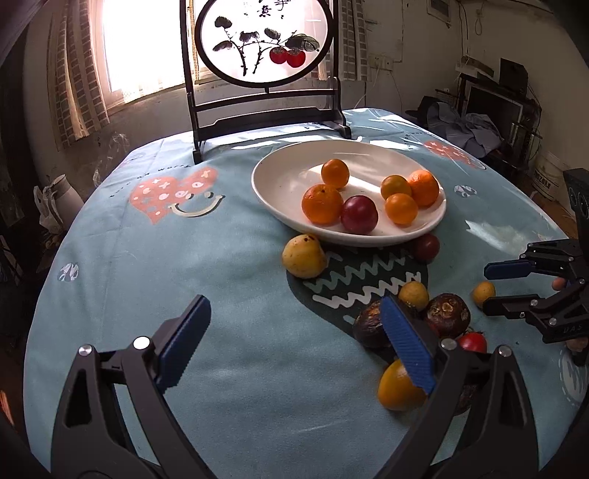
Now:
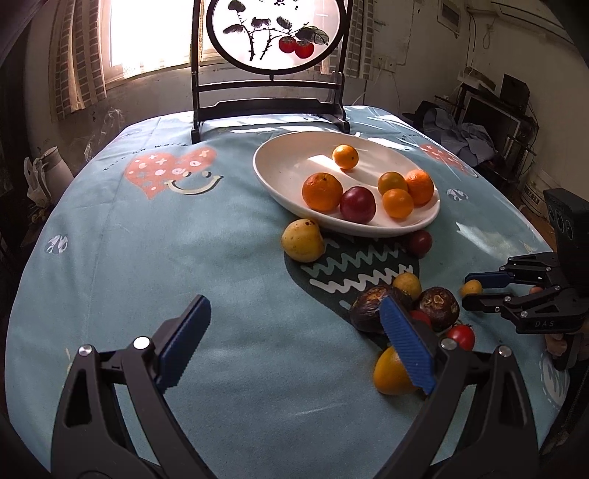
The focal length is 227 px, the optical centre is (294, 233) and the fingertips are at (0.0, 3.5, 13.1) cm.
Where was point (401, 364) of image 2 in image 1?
[407, 376]
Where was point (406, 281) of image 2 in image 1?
[412, 291]
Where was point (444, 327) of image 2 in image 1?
[454, 335]
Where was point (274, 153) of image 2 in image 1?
[274, 167]
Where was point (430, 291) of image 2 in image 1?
[438, 299]
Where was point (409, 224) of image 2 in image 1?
[414, 229]
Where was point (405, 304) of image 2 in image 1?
[409, 312]
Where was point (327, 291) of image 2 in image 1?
[330, 307]
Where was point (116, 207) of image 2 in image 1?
[122, 234]
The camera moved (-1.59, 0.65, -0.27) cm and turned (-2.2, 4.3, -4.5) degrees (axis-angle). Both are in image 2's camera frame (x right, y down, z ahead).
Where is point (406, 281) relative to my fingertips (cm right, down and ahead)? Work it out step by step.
Match in image 1: (412, 291)
Lens distortion: large, but it has little effect on this depth
Corrected for the turn = (412, 291) rotated by (2.2, -4.3, 4.5) degrees = (386, 288)
Disparity in x = 386 − 406 = -20 px
Pixels from centre = 386 − 294 = 92 px
Depth = (focal length × move right − pixels from centre × move ahead) ÷ disparity = (227 × (-1.59) − 92 × (-0.27)) ÷ (-20) = (-360.93 − (-24.84)) ÷ (-20) = -336.09 ÷ (-20) = 16.8 cm
Right of the camera ≈ 9.3 cm
Down from the camera ≈ 4.0 cm
From the fingertips = (right, down, depth) − fingertips = (9.3, 4.0, 16.8) − (0.0, 3.5, 13.1) = (9.3, 0.5, 3.7) cm
Between the fingers? no
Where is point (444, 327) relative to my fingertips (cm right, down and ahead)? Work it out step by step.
Match in image 1: (454, 335)
Lens distortion: large, but it has little effect on this depth
Corrected for the turn = (454, 335) rotated by (2.2, -4.3, 4.5) degrees = (420, 331)
Disparity in x = 420 − 444 = -24 px
Pixels from centre = 420 − 294 = 126 px
Depth = (focal length × move right − pixels from centre × move ahead) ÷ disparity = (227 × (-1.59) − 126 × (-0.27)) ÷ (-24) = (-360.93 − (-34.02)) ÷ (-24) = -326.91 ÷ (-24) = 13.6 cm
Right of the camera ≈ 11.6 cm
Down from the camera ≈ 7.2 cm
From the fingertips = (right, down, depth) − fingertips = (11.6, 7.2, 13.6) − (0.0, 3.5, 13.1) = (11.6, 3.7, 0.5) cm
Between the fingers? no
